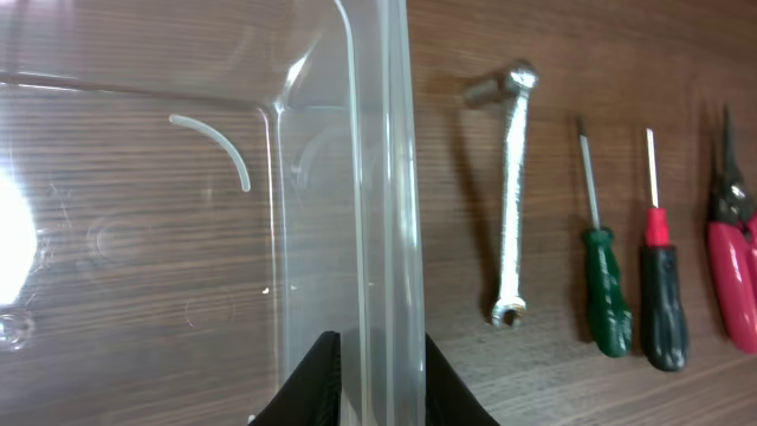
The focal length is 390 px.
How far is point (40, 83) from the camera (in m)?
0.129
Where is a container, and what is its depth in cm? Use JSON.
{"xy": [208, 197], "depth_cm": 14.8}
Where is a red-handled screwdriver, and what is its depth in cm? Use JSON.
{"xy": [664, 320], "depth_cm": 22.2}
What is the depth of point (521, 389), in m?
0.206
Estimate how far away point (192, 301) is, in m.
0.146
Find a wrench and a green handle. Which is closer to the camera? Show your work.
Wrench: at (503, 89), depth: about 17.2 cm
Green handle: at (610, 320), depth: about 20.5 cm
Comparison: 17.2 < 20.5
Closer to the camera: wrench
